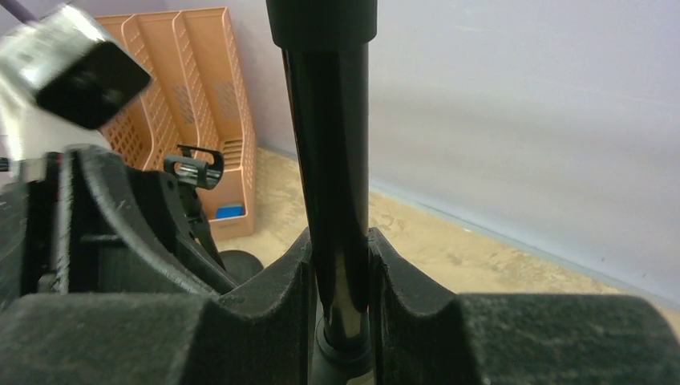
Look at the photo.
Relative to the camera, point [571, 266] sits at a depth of 49.9 cm.
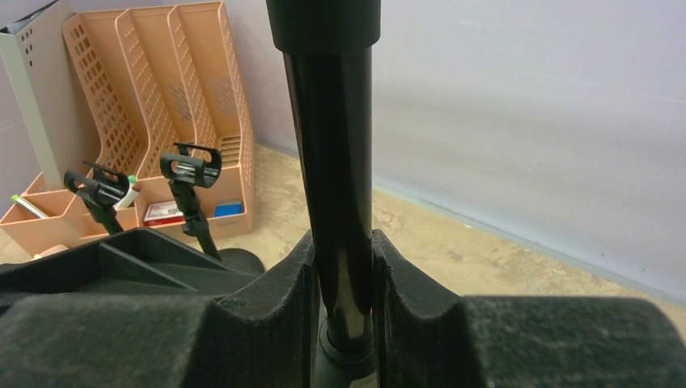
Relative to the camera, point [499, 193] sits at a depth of 53.6 cm.
